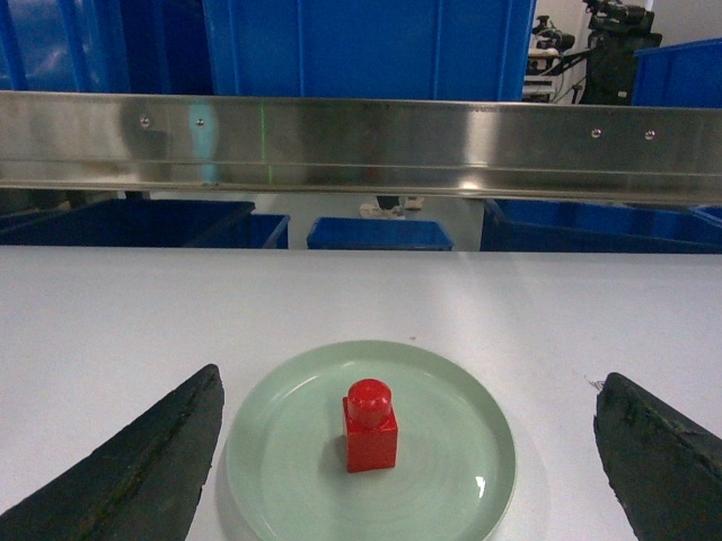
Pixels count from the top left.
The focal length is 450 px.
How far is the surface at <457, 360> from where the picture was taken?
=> Looks like 38.8 centimeters.
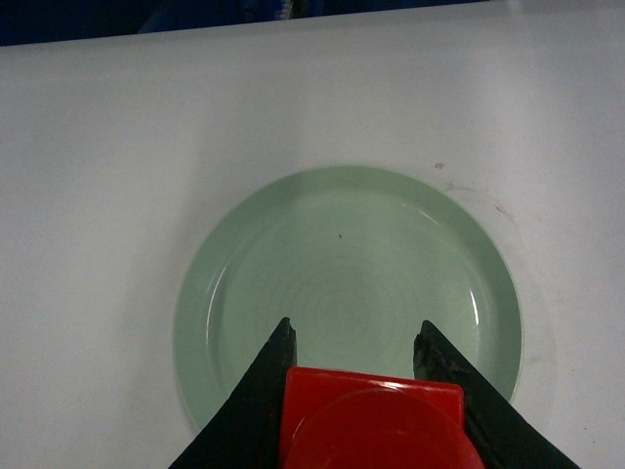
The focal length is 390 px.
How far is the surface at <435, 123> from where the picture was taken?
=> Looks like 28.5 centimeters.
